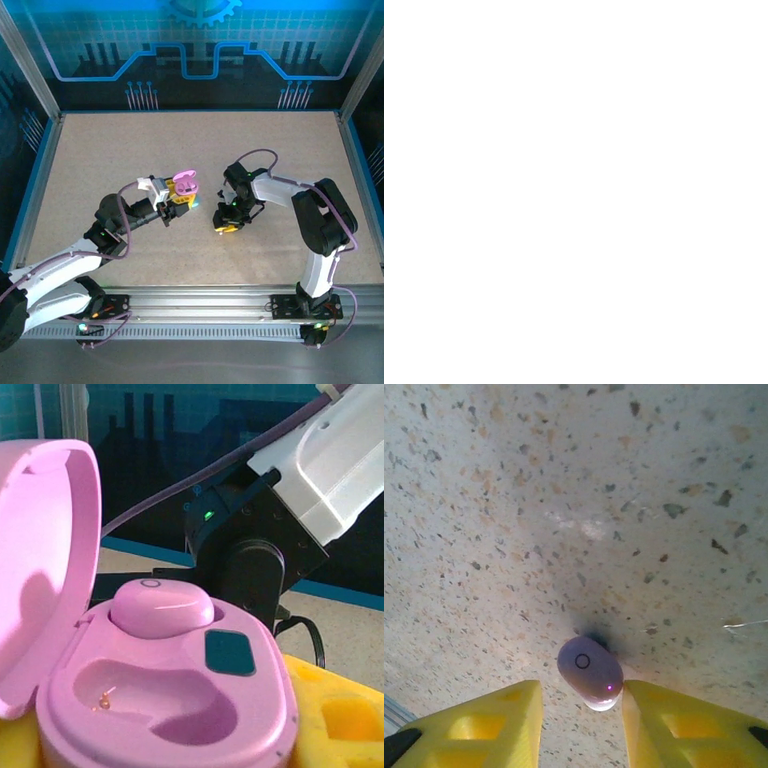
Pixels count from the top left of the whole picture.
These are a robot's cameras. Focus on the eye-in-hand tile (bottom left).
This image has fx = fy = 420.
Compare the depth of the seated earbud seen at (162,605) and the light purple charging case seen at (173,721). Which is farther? the seated earbud
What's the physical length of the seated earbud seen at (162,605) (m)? 0.023 m
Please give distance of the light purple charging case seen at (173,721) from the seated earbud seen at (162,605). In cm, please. 2.6 cm
